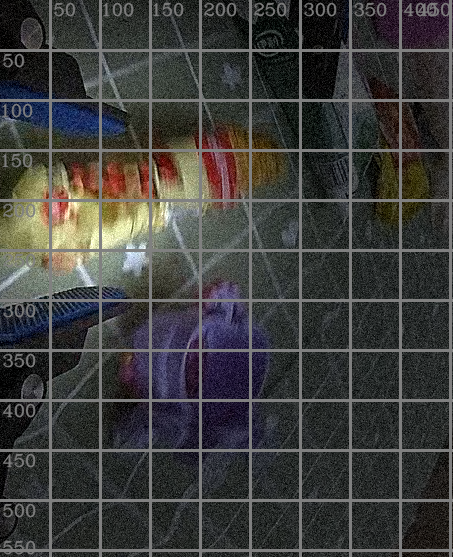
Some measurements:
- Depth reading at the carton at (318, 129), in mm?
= 251
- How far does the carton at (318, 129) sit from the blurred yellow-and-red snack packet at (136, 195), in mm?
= 158
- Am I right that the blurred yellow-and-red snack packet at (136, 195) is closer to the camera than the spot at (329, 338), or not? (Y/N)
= Y.
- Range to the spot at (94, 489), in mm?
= 175
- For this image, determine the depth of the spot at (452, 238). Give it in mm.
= 558
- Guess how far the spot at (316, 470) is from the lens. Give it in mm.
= 315
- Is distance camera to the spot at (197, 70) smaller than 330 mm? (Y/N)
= Y.
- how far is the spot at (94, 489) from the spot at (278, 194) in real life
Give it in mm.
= 186
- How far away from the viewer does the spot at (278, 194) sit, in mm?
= 259
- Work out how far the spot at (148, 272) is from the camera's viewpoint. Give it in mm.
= 195
